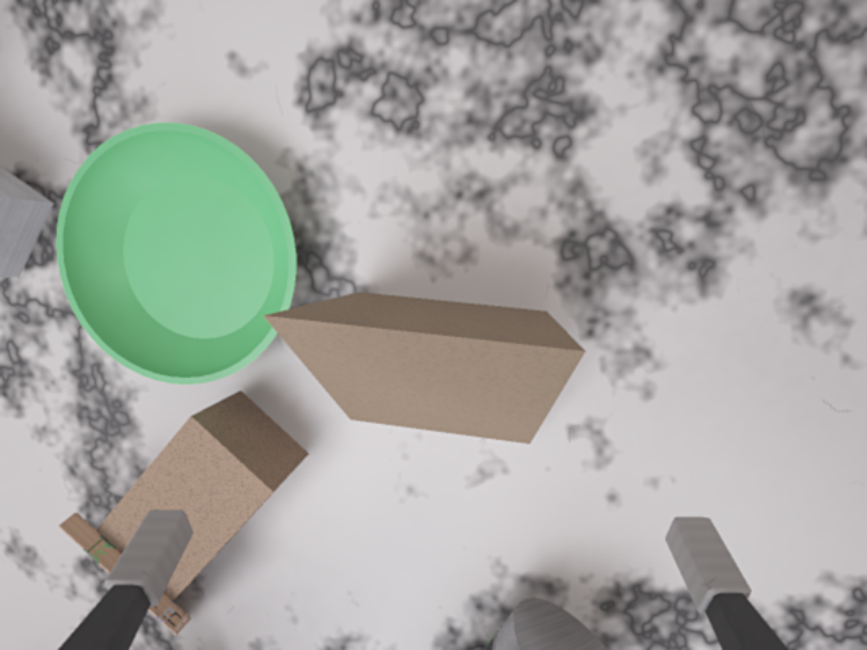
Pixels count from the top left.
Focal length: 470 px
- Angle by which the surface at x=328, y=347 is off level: 56 degrees
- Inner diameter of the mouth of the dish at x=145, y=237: 11.8 cm
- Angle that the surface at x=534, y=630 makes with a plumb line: 0 degrees
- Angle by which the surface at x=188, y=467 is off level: 0 degrees
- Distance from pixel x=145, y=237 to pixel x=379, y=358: 17.1 cm
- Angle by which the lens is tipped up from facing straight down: 11 degrees
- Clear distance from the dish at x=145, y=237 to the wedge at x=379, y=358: 2.5 cm
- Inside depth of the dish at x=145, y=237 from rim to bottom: 1.9 cm
